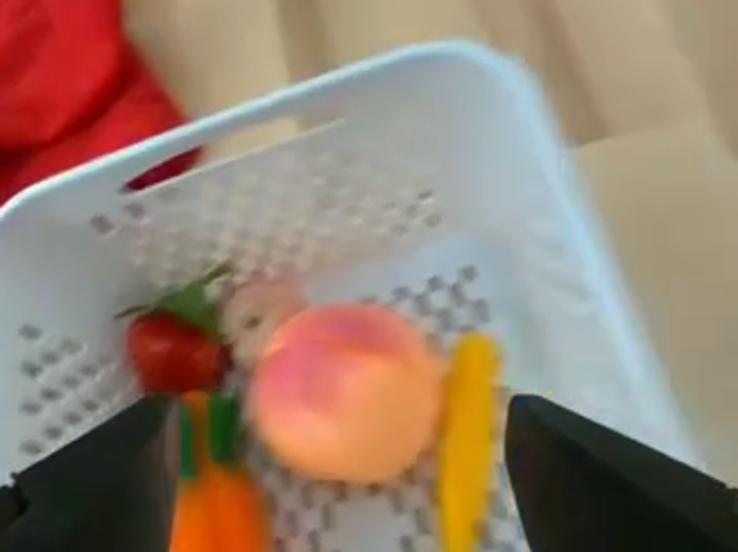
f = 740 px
> Which direction, right or left, in the image should the tupperware be carried to place it onto the round pink-peach fruit near <342, 390>?
Right
> To shift a zoomed-in viewing window from the tupperware over to the round pink-peach fruit near <342, 390>, would the window move right or left?
Right
> A scan reads the image's pixels row by row starting from the top. Which does it reach first, the tupperware or the round pink-peach fruit near <342, 390>?
The tupperware
